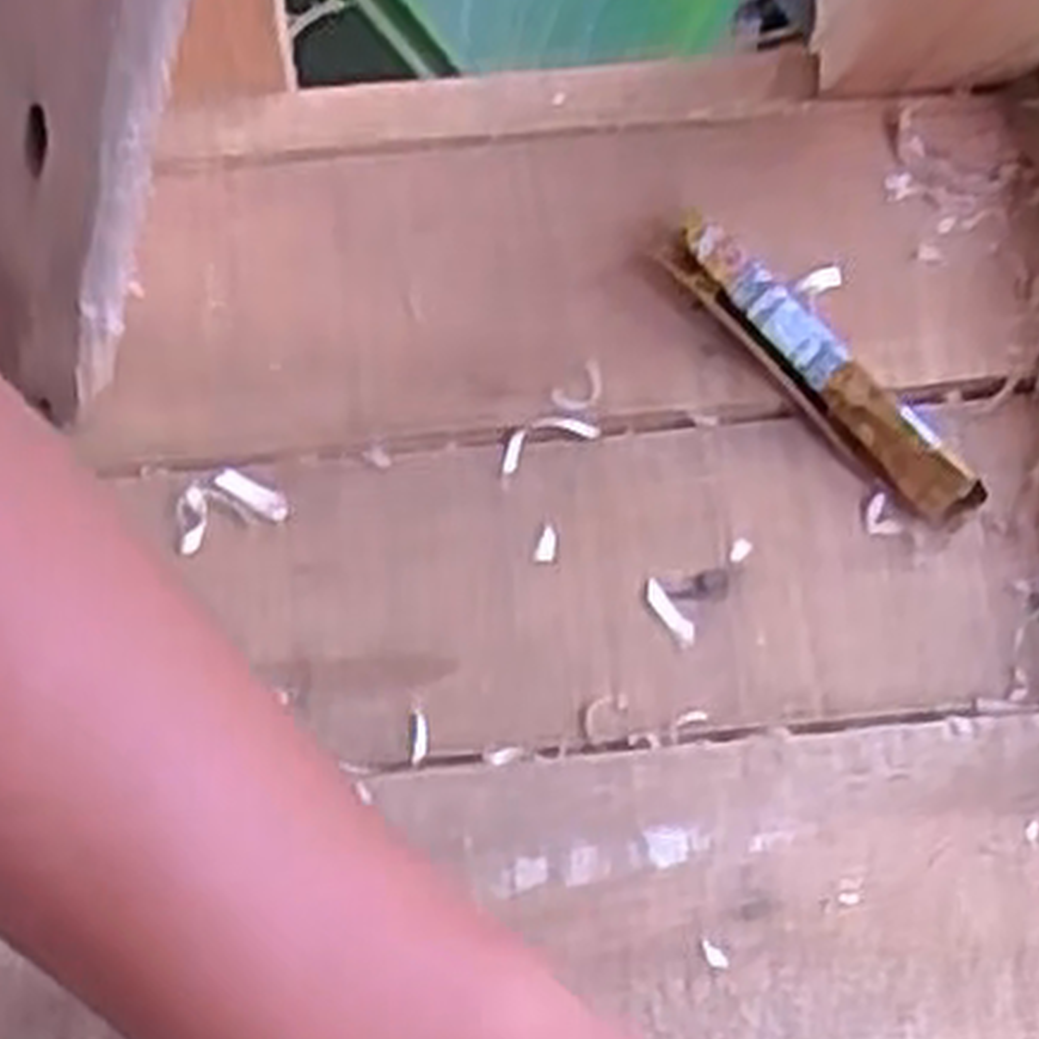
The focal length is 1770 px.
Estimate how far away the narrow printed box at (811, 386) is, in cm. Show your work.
Edges: (676, 225), (963, 519)
Real size: about 9.9 cm
Size in the image = sqrt((963 - 676)^2 + (519 - 225)^2) = 411 px
Depth = focal length * real size / size in the image = 1770 * 9.9 / 411 = 42.6 cm
